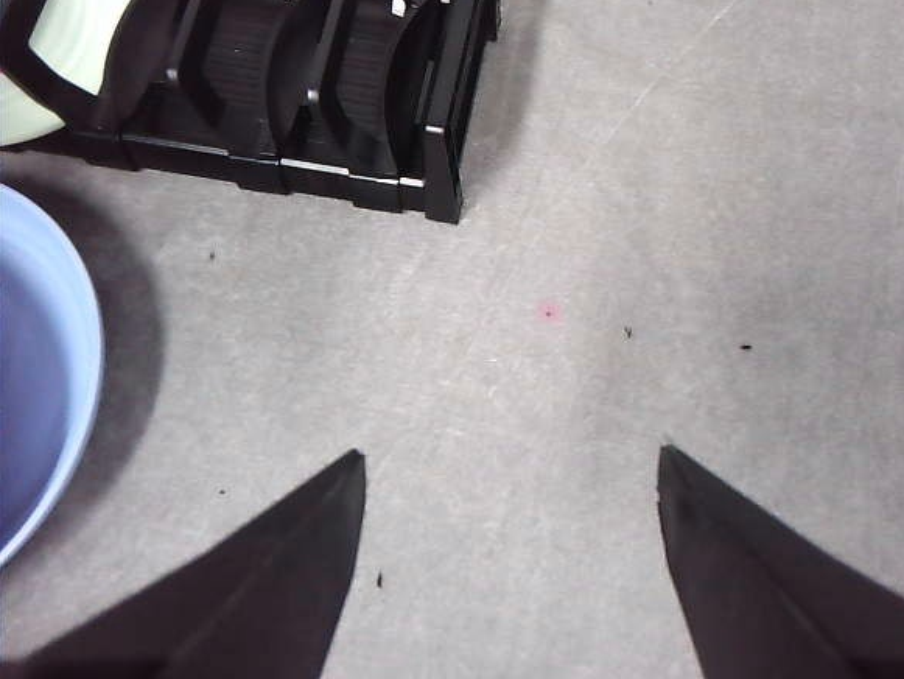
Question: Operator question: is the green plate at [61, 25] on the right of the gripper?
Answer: no

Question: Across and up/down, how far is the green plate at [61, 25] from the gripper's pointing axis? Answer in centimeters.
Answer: Move 21 cm left and 7 cm up.

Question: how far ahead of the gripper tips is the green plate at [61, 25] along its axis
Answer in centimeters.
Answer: 24 cm ahead.

